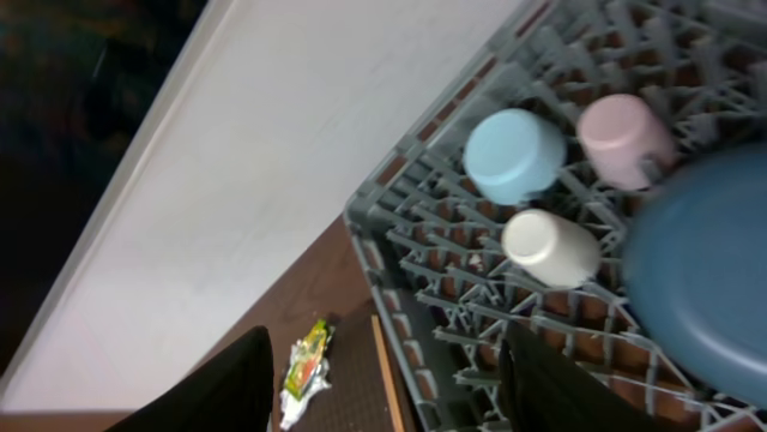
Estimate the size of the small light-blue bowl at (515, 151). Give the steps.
True span ≈ 10.9 cm
Edge pixels: (491, 200), (534, 114)
Span in the image = √((534 - 491)² + (200 - 114)²) = 96 px
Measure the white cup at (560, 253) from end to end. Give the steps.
True span ≈ 10.1 cm
Edge pixels: (507, 223), (595, 273)
Span in the image = √((595 - 507)² + (273 - 223)²) = 101 px
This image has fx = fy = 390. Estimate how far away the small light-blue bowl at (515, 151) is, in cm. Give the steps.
Depth = focal length × true span / span in the image = 390 × 10.9 / 96 = 44.3 cm
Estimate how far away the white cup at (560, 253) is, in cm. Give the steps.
Depth = focal length × true span / span in the image = 390 × 10.1 / 101 = 39.0 cm
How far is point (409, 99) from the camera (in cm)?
64.8
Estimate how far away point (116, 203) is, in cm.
64.9
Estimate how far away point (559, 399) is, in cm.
6.5
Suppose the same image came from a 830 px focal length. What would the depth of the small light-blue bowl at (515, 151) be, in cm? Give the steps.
Depth = focal length × true span / span in the image = 830 × 10.9 / 96 = 94.2 cm
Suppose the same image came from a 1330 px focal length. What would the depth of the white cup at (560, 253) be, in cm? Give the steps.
Depth = focal length × true span / span in the image = 1330 × 10.1 / 101 = 133.0 cm
